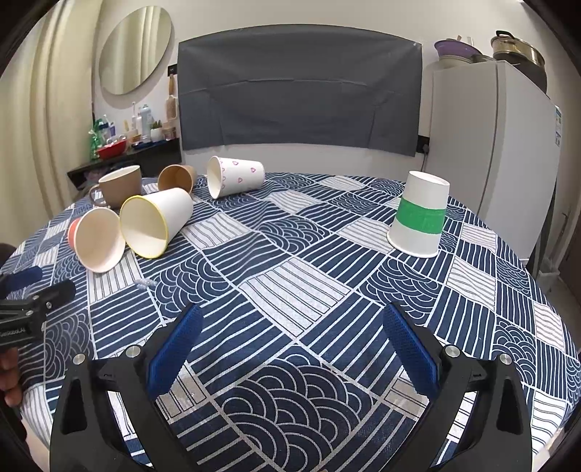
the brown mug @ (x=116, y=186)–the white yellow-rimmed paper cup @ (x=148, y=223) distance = 208 millimetres
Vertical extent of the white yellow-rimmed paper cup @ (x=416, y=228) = 91 millimetres
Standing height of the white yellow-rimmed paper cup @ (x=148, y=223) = 68 millimetres
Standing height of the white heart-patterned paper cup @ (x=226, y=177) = 64 millimetres
